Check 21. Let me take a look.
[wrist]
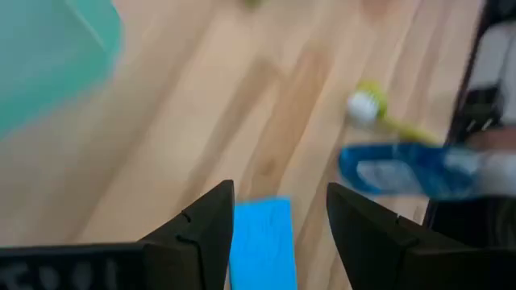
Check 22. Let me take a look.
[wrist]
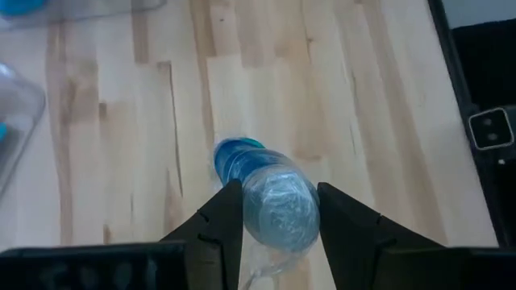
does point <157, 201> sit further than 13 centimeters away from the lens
Yes.
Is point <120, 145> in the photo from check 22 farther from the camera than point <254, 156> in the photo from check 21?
Yes.
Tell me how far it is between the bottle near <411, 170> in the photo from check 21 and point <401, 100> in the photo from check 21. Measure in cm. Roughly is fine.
11
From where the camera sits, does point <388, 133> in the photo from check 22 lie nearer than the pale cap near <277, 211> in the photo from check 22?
No.
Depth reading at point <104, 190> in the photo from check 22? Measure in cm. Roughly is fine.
29
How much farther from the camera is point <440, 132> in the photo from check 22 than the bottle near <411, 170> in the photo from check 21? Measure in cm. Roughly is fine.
11
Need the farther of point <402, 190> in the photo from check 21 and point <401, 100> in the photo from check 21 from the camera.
point <401, 100> in the photo from check 21
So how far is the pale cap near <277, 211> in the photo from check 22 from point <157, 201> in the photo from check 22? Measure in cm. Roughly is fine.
24
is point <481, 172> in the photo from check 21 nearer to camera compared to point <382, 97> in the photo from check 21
Yes.
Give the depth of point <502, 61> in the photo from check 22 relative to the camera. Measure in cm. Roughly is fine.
58
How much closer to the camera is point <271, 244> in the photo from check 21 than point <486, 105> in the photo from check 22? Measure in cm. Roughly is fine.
11
